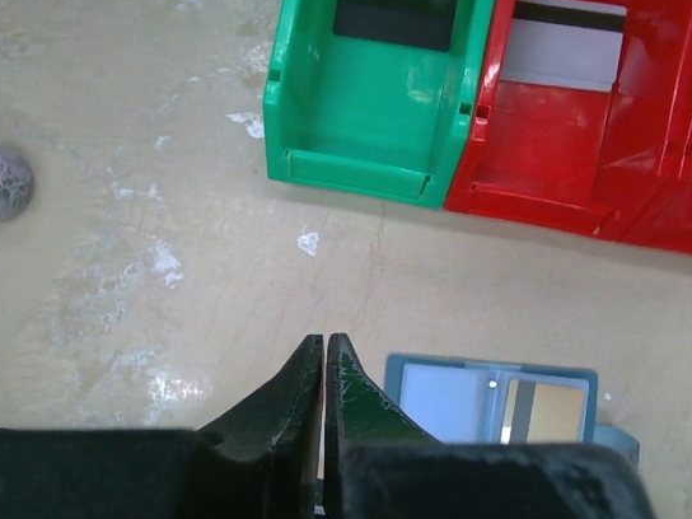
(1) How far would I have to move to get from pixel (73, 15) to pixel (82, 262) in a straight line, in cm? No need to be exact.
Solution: roughly 18 cm
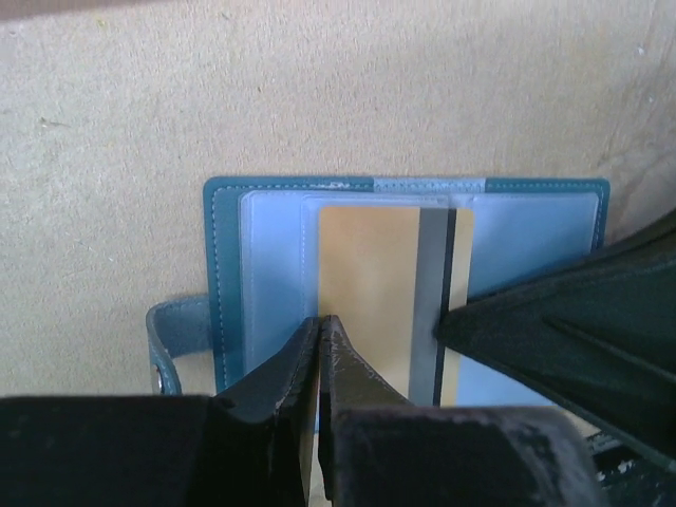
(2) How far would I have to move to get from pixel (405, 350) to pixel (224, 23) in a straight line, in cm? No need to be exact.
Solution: roughly 13 cm
